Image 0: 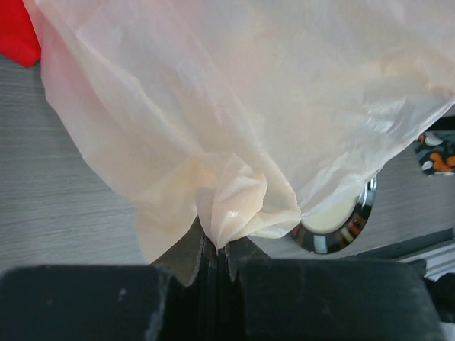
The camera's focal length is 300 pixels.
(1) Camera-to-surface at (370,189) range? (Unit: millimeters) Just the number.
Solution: 545
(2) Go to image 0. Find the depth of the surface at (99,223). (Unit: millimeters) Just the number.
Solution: 349
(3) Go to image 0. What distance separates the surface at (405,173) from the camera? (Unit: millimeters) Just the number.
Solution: 639
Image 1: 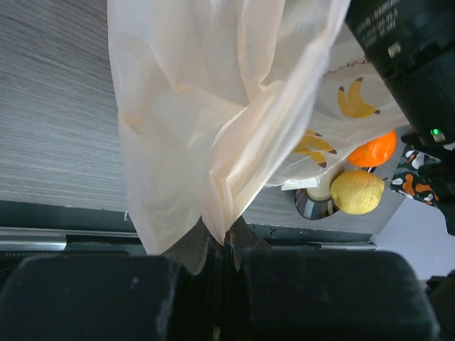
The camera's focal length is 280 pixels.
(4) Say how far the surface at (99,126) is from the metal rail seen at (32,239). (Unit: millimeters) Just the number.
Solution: 123
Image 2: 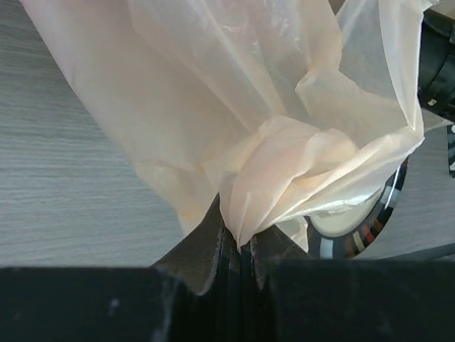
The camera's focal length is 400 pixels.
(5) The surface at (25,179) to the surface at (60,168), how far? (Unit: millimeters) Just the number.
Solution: 24
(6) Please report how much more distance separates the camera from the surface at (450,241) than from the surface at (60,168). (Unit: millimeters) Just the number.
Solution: 485
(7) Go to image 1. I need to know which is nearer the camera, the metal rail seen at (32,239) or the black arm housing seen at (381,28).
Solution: black arm housing
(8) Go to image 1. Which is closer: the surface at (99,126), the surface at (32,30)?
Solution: surface at (32,30)
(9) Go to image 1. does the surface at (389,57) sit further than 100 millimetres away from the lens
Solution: yep
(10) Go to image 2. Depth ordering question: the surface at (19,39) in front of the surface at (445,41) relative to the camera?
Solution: nope
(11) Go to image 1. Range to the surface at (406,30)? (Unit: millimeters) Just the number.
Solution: 151
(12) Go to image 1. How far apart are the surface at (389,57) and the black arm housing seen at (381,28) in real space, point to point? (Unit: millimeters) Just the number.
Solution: 17
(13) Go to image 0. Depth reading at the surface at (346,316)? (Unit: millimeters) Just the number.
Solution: 30
